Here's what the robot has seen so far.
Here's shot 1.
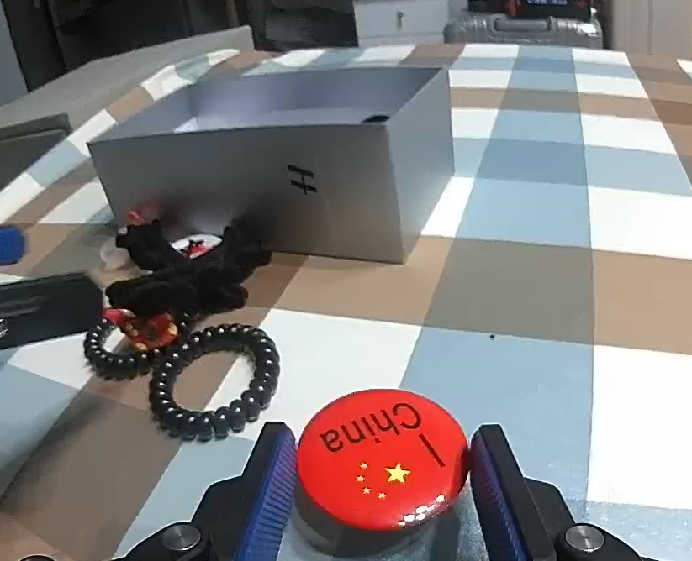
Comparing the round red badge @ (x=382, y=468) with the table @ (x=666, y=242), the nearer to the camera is the round red badge.
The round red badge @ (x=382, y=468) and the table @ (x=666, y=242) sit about one hundred eighty millimetres from each other.
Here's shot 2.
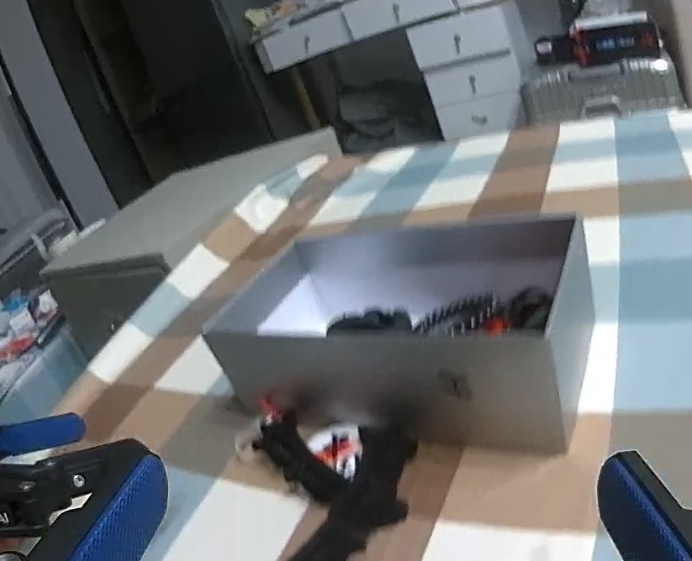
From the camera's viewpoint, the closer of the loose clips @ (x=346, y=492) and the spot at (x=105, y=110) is the loose clips @ (x=346, y=492).
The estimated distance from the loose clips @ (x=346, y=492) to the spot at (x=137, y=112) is two thousand seven hundred two millimetres.
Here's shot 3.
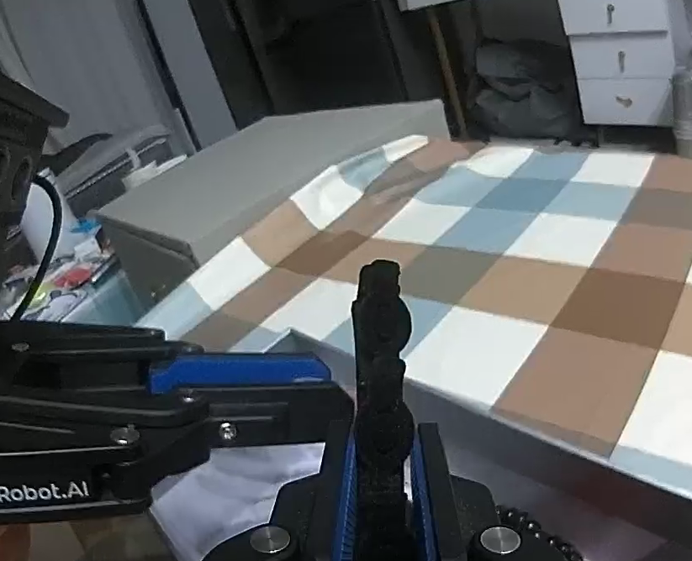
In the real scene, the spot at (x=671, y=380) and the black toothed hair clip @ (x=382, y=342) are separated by one hundred sixty millimetres, point to point.
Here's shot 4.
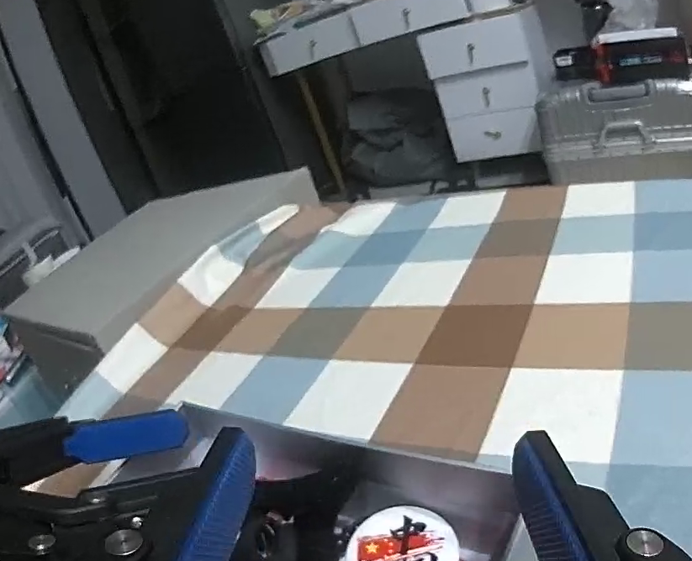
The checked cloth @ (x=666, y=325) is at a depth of two hundred fifty-eight millimetres.
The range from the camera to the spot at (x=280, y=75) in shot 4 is one thousand eight hundred eighty millimetres.
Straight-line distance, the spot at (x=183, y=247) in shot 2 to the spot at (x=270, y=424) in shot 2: three hundred thirty-nine millimetres.
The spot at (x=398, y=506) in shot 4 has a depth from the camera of one hundred eighty-nine millimetres.
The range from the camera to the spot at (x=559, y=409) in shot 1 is one hundred fifty millimetres.
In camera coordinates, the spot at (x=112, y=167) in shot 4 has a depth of two thousand seven hundred nineteen millimetres.
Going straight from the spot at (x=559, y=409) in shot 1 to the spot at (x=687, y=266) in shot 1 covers one hundred five millimetres.
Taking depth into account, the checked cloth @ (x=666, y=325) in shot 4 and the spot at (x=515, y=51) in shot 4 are one thousand four hundred nineteen millimetres apart.
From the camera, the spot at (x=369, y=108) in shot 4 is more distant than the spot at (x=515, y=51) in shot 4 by five hundred forty-nine millimetres.
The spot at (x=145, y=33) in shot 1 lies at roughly one thousand nine hundred fifty-five millimetres from the camera.
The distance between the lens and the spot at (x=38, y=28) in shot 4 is two thousand three hundred thirty-five millimetres.
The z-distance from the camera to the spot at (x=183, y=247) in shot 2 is five hundred forty-four millimetres.
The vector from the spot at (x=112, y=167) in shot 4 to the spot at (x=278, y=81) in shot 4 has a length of one thousand two hundred eighty-seven millimetres.
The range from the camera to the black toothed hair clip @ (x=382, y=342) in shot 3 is one hundred thirty-five millimetres.
